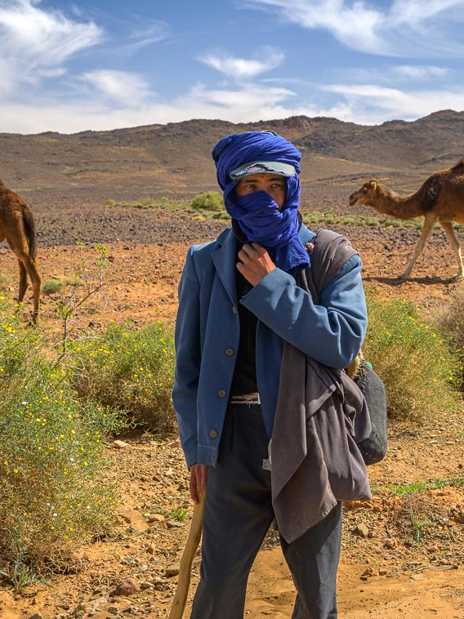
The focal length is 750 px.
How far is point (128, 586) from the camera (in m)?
3.844
